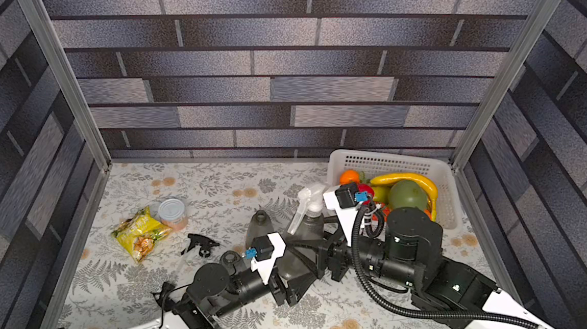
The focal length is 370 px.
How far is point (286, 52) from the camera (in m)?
0.99
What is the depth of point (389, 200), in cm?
102.2
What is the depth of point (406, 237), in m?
0.48
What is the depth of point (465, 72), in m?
1.03
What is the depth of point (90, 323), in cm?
89.3
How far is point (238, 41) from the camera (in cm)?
96.7
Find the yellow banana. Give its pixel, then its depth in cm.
(431, 191), 104.6 cm
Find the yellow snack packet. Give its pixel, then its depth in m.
(139, 234), 1.006 m
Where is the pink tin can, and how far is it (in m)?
(171, 212), 1.029 m
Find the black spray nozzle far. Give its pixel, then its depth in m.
(195, 240), 1.026 m
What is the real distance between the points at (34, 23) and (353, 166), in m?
0.92
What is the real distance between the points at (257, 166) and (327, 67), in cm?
38.0
